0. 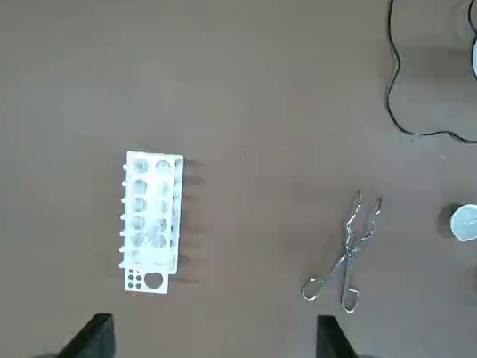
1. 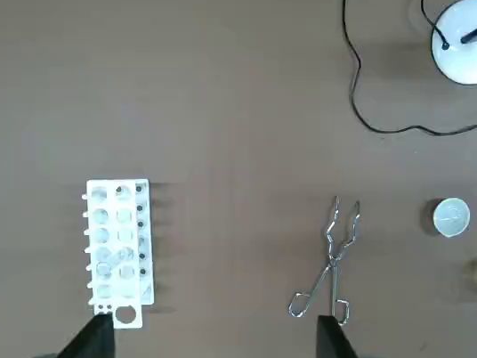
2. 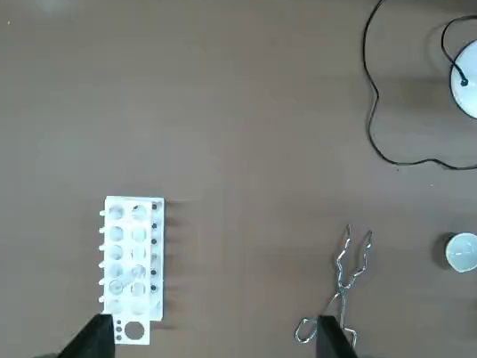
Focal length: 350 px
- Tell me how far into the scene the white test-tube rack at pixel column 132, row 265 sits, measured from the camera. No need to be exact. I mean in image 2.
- 518 millimeters
